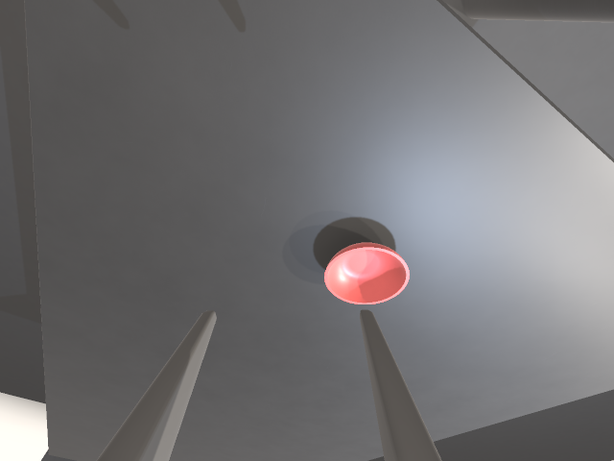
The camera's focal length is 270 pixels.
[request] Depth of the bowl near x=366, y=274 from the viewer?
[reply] roughly 0.294 meters
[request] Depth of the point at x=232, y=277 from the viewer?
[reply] roughly 0.320 meters
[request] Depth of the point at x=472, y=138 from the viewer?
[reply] roughly 0.204 meters
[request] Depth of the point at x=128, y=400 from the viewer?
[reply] roughly 0.590 meters
